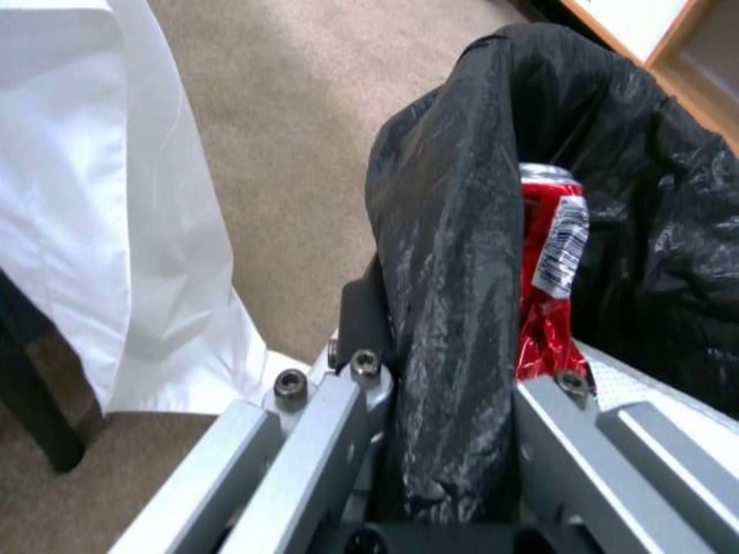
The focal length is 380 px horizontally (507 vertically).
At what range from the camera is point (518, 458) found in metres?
0.08

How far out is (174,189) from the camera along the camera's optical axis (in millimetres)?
312

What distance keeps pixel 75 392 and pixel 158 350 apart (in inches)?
5.80

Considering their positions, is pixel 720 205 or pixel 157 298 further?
pixel 157 298

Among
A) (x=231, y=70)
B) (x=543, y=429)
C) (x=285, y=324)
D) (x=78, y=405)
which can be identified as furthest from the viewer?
(x=231, y=70)

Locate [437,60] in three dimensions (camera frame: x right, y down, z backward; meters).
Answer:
(0.182, -0.432, -0.992)

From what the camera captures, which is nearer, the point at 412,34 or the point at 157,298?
the point at 157,298

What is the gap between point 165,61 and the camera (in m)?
0.27

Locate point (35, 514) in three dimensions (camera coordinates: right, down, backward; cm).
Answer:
(-30.6, 16.3, -34.4)

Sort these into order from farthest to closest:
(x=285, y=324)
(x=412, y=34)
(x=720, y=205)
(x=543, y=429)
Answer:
(x=412, y=34) > (x=285, y=324) > (x=720, y=205) > (x=543, y=429)

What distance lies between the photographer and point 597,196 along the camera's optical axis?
0.612 feet

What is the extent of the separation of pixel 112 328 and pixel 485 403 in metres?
0.21

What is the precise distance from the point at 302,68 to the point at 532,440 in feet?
2.67

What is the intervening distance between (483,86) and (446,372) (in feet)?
0.18

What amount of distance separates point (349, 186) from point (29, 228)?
530mm

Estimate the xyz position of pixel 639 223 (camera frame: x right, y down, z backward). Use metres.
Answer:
(0.140, -0.021, -0.193)

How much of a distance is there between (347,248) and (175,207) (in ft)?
1.03

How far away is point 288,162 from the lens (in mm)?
652

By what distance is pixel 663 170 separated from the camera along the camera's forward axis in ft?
0.59

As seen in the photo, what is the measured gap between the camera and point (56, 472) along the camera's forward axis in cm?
36.2

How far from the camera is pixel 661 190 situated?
0.609ft

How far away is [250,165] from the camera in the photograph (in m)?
0.62

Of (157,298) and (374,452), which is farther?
(157,298)
